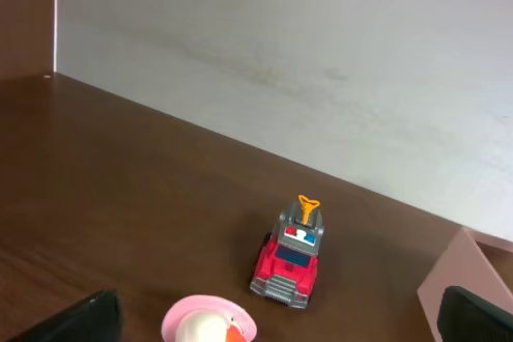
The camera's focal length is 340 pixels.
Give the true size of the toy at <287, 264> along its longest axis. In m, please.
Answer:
0.106 m.
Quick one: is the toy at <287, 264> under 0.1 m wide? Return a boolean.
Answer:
true
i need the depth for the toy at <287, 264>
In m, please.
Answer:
Depth: 0.313 m.
